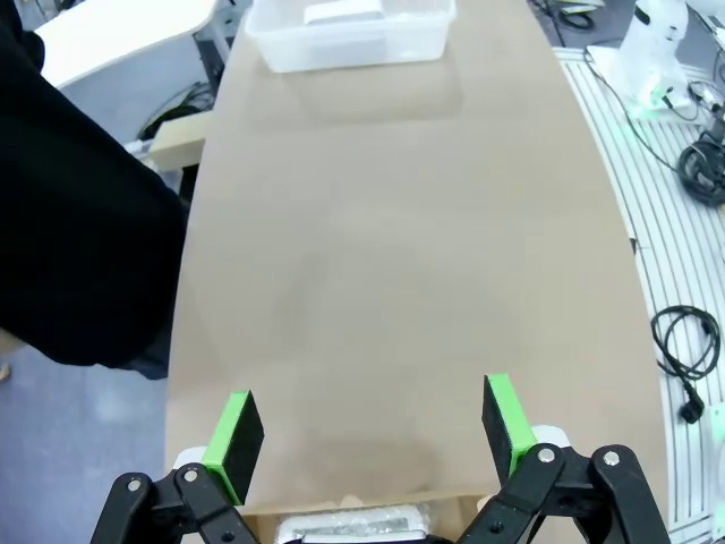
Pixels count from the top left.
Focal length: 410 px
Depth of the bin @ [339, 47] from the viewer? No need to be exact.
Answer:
Close to 57 cm.
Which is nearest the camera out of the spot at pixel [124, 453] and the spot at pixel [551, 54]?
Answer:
Closer: the spot at pixel [551, 54]
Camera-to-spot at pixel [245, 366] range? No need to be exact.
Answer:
I'd say 46 cm.
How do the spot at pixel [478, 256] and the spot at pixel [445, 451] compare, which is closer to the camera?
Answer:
I'd say the spot at pixel [445, 451].
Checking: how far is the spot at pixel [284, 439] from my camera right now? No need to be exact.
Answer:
Its depth is about 42 cm.
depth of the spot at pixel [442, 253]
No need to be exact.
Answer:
48 cm.
